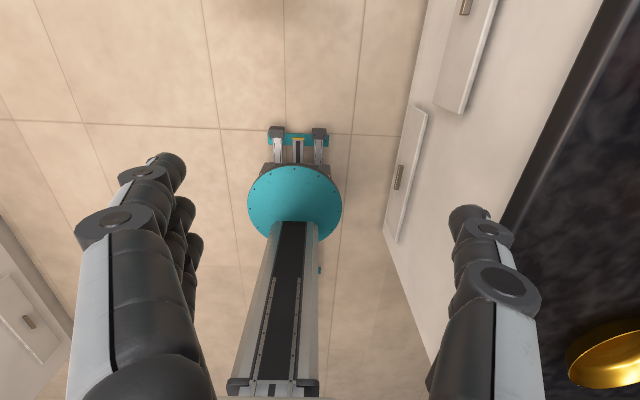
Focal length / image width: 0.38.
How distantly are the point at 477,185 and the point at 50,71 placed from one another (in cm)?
171.4

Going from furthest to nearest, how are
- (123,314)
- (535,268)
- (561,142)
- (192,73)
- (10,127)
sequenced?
(10,127), (192,73), (535,268), (561,142), (123,314)

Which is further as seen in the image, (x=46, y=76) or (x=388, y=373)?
(x=388, y=373)

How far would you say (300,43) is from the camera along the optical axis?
41.95 inches

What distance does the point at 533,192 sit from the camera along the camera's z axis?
459 millimetres

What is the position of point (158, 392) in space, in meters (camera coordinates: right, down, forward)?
(-0.022, 0.026, 0.035)

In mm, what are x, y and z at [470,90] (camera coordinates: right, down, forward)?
(403, -293, 686)

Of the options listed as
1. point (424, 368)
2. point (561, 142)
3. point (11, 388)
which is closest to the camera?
point (561, 142)

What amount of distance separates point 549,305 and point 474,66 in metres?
0.611

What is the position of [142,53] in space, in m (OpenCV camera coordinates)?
(-0.747, -0.617, 1.079)

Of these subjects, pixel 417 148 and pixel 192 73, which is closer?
pixel 417 148

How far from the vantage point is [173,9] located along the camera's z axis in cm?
100.6

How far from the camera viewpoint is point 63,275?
1.705 metres

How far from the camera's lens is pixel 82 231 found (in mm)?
64

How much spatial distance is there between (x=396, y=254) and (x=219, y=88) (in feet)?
3.713

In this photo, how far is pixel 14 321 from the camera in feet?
5.059

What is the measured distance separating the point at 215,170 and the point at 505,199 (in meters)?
1.243

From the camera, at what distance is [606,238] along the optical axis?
1.662ft

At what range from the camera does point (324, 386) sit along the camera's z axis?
2.446m

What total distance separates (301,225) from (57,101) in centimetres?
124.9

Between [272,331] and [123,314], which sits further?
[272,331]

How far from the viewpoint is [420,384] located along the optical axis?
244.2 centimetres

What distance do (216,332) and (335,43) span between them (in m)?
2.136
